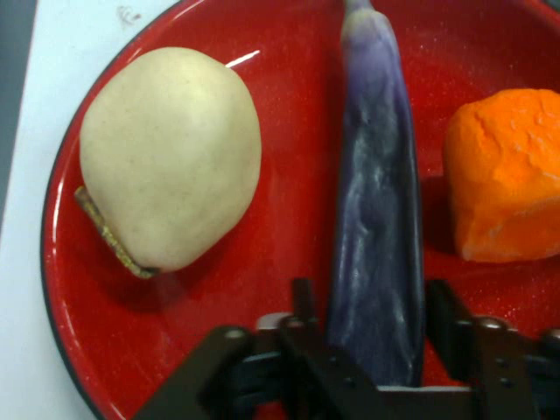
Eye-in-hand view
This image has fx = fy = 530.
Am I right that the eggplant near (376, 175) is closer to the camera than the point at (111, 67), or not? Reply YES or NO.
YES
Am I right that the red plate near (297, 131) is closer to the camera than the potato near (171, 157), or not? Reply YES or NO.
NO
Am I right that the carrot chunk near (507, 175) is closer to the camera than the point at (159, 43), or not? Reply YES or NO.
YES
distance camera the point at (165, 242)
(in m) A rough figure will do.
0.20
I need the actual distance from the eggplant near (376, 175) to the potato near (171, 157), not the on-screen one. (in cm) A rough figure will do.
8
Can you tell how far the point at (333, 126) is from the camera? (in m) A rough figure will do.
0.25
